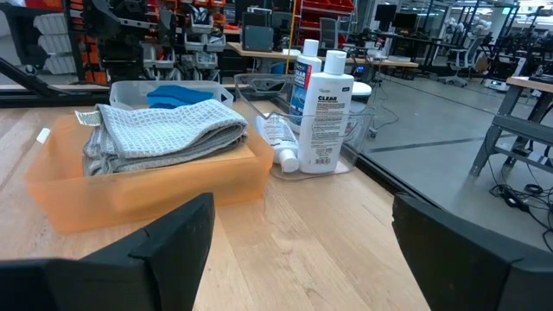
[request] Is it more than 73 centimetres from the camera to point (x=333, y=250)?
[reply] no
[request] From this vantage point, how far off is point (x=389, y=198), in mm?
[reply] 411 millimetres
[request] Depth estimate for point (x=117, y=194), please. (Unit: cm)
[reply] 28.3 centimetres
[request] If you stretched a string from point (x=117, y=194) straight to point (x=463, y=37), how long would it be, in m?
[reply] 5.851 metres
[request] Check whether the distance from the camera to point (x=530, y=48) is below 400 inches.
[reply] yes
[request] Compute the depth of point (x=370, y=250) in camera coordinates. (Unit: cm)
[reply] 31.1 centimetres
